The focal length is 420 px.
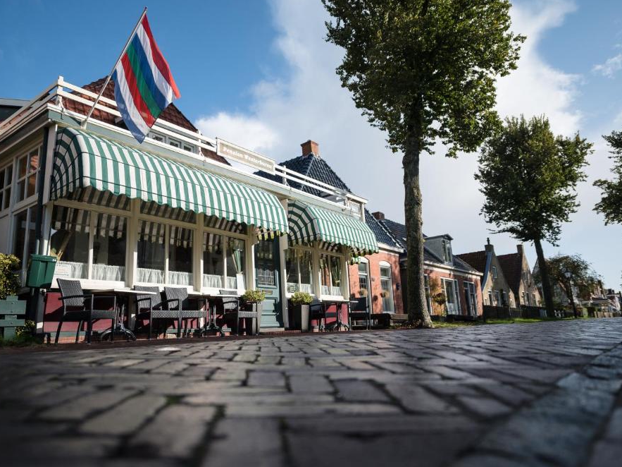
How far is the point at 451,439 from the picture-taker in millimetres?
1168

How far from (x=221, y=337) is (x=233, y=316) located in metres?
1.76

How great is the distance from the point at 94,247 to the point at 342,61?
10083 mm

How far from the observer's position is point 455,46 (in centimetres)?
1292

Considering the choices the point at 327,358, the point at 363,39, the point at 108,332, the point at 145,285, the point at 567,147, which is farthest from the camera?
the point at 567,147

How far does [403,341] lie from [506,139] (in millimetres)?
26616

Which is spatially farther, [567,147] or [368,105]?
[567,147]

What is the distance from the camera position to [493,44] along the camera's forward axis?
13346 millimetres

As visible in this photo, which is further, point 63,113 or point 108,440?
point 63,113

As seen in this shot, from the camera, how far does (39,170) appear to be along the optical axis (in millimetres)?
8525

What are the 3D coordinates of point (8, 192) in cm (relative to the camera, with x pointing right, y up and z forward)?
(-715, 97, 989)

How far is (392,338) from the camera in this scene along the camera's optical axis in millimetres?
5763

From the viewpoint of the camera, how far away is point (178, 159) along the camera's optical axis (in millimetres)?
10733

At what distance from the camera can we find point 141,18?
8.28 metres

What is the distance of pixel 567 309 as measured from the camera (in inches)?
1463

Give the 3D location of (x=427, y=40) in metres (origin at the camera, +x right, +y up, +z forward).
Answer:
(3.50, 5.81, 12.81)

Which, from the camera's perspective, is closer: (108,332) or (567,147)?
(108,332)

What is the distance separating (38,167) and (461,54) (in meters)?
12.0

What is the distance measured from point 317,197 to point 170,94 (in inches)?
283

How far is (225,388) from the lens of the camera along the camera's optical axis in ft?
6.56

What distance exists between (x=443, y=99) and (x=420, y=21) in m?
2.48

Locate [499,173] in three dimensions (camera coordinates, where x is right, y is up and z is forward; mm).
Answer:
(12275, 3881, 27772)

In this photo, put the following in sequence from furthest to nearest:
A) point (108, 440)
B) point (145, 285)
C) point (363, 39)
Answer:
1. point (363, 39)
2. point (145, 285)
3. point (108, 440)
